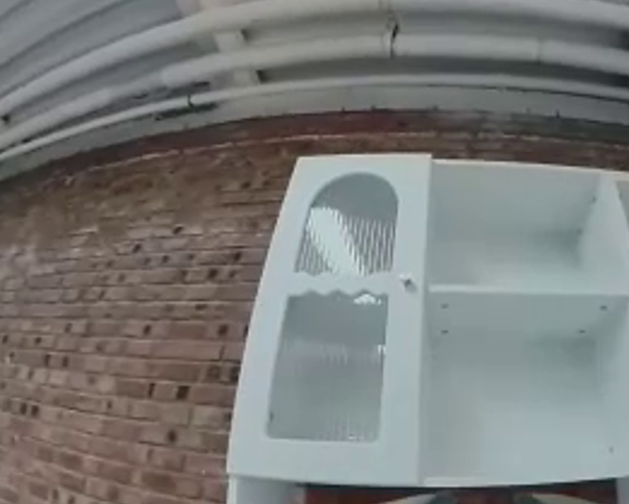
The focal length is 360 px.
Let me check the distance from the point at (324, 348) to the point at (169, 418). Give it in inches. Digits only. 25.6
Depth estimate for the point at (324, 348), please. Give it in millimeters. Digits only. 609
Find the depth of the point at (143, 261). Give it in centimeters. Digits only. 137.9
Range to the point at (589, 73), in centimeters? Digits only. 105.6
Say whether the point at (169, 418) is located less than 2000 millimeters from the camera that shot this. Yep.
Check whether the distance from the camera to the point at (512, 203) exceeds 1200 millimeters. Nope.
